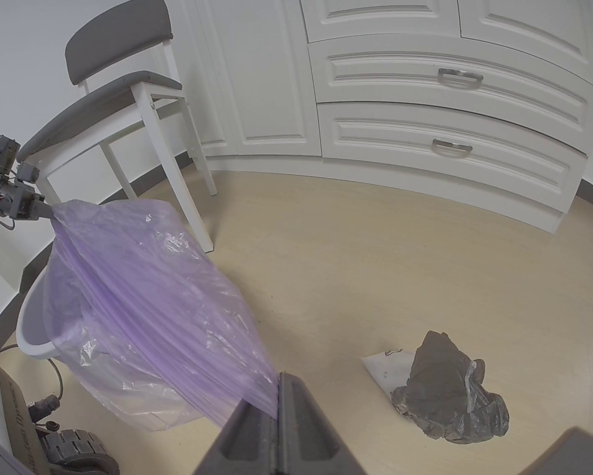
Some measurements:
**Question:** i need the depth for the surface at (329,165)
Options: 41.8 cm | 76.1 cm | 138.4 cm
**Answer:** 76.1 cm

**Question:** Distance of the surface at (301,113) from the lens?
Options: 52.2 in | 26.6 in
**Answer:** 26.6 in

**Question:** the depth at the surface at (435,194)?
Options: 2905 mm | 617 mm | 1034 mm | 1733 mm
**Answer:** 617 mm

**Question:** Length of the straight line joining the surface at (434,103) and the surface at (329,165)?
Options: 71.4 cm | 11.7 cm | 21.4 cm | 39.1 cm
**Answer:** 39.1 cm

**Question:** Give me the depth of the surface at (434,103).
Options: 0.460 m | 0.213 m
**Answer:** 0.460 m

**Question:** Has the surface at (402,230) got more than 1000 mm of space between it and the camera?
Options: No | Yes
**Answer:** No

